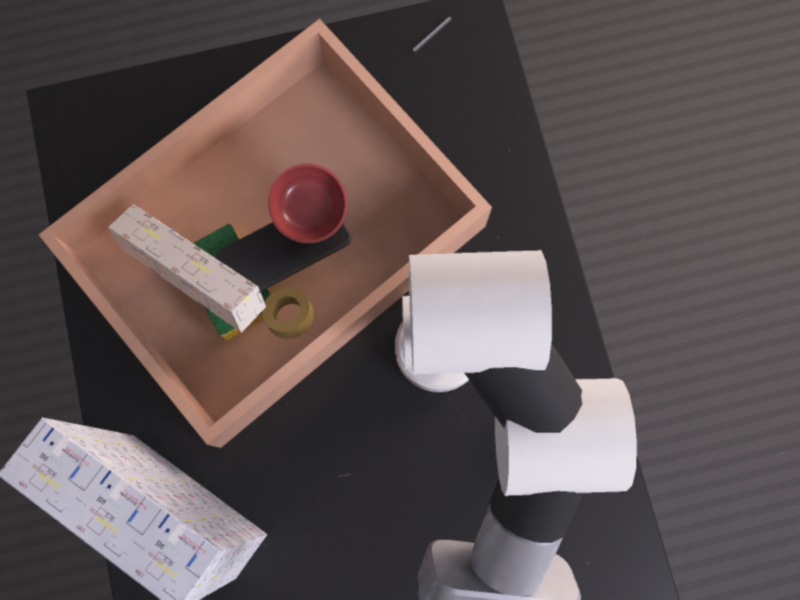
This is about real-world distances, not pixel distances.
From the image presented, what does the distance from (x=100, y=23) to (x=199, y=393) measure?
4.723 ft

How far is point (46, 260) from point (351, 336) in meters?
1.245

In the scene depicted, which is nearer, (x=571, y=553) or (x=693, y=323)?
(x=571, y=553)

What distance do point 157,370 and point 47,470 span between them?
226 millimetres

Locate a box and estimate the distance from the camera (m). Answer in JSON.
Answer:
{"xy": [133, 508], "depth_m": 0.736}

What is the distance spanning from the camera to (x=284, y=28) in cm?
213.9

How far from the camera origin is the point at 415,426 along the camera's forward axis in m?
1.018

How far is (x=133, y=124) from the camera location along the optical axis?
1092mm

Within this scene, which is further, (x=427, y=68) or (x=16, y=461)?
(x=427, y=68)

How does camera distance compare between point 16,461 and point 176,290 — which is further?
point 176,290

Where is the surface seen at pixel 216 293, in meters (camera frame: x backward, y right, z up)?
(-0.934, -0.191, 0.007)

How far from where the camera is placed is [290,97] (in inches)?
43.17

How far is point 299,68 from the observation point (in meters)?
1.076

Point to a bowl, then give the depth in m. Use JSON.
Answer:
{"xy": [307, 203], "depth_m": 1.008}

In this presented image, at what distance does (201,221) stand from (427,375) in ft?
1.072

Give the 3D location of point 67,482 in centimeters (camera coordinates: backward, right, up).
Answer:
(-74.0, -27.5, -15.1)

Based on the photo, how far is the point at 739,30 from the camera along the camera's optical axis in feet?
7.030

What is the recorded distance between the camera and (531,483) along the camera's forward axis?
58.4 centimetres

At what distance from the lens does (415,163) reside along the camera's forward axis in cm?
108.0
